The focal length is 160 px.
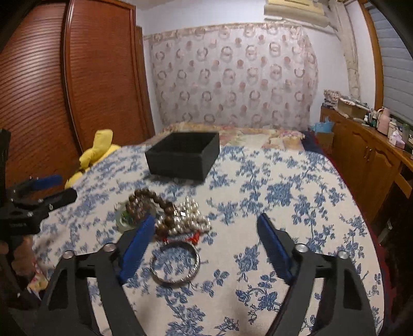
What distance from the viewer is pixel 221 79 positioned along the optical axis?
1819mm

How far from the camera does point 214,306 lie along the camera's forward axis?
12.0 cm

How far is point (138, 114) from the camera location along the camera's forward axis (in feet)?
4.157

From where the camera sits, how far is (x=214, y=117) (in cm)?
213.2

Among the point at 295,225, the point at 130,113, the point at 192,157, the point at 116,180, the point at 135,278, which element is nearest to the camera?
the point at 135,278

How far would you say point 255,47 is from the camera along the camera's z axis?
1.461 meters

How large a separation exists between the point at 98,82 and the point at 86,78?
111mm

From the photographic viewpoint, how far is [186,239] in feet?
0.640

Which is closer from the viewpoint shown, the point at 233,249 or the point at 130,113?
the point at 233,249

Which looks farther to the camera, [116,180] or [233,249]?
[116,180]

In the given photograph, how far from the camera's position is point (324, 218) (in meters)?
0.190

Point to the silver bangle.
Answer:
[175, 262]

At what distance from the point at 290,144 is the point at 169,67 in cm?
190.8

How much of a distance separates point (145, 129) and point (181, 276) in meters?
1.467

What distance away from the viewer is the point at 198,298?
0.423ft

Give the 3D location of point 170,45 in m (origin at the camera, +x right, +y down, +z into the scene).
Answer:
(-0.488, -1.801, 1.662)

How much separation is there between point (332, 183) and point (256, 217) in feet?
0.640

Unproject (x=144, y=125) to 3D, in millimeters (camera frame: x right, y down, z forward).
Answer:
(-577, -466, 1386)
